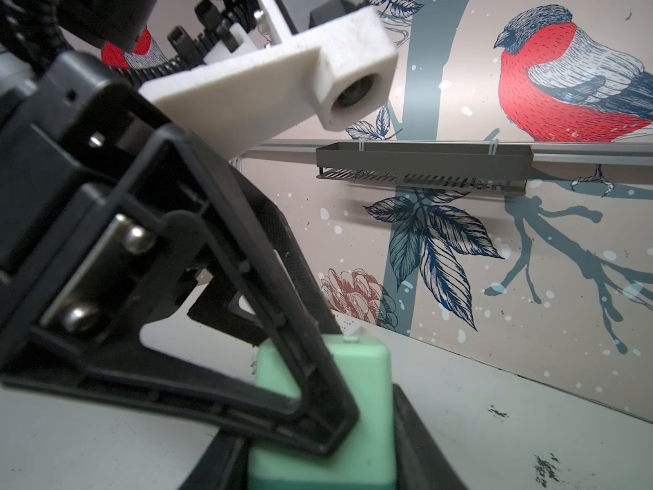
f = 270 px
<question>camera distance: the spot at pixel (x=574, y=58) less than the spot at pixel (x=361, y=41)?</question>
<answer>No</answer>
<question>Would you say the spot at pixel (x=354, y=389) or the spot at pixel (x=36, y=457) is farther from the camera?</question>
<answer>spot at pixel (x=36, y=457)</answer>
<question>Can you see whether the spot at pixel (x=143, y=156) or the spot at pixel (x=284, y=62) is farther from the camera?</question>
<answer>spot at pixel (x=284, y=62)</answer>
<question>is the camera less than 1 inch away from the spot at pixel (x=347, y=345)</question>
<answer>No</answer>
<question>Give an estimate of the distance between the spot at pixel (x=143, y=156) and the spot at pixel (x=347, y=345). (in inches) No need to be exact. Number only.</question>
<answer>3</answer>
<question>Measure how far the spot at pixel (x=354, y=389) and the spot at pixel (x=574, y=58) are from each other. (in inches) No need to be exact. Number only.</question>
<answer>28</answer>
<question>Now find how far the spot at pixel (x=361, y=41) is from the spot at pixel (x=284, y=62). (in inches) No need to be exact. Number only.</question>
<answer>1</answer>
